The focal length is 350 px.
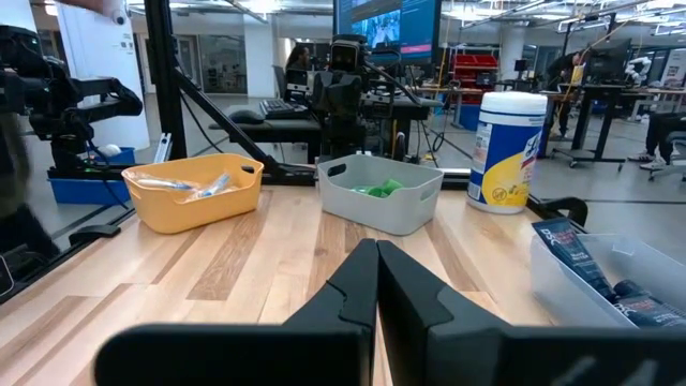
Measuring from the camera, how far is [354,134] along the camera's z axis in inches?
28.28

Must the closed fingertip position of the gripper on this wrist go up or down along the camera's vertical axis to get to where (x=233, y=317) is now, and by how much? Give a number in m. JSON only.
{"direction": "down", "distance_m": 0.108}

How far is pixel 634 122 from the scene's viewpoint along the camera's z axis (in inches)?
191.50

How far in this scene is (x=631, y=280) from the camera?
15.65 inches

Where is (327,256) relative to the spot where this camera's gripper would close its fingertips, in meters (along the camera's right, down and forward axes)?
(-0.033, 0.066, 0.372)

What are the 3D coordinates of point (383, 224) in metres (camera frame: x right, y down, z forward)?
(0.063, 0.046, 0.552)

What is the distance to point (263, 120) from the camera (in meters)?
1.158

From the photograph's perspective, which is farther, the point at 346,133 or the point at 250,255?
the point at 346,133

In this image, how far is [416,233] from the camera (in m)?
0.559

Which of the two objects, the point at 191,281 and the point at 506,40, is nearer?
the point at 191,281

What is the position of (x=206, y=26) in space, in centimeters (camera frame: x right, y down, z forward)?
(-186.0, -229.0, 465.2)

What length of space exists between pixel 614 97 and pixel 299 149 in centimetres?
403.6

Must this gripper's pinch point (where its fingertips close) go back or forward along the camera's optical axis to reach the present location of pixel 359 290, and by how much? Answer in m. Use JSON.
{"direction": "back", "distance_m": 0.038}

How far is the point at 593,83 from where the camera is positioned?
3.651m

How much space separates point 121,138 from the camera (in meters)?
4.125

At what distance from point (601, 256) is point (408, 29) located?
876 millimetres

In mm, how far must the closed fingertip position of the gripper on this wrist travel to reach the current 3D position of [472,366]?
67

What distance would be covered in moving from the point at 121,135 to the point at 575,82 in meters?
5.243

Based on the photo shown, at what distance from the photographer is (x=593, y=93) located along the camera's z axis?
3.734 metres

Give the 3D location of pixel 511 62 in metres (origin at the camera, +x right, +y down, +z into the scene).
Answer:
(2.278, -1.798, 4.658)

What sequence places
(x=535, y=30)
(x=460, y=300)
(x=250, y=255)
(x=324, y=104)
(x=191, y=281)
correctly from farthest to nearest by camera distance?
(x=535, y=30) → (x=324, y=104) → (x=250, y=255) → (x=191, y=281) → (x=460, y=300)

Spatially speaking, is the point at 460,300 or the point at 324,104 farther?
the point at 324,104

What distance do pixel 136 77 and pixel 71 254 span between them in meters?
4.390

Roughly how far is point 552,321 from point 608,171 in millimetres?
4467

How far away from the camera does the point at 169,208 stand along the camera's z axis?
504 mm

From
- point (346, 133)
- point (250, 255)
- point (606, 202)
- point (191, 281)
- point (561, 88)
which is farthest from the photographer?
point (561, 88)

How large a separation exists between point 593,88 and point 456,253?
4.215m
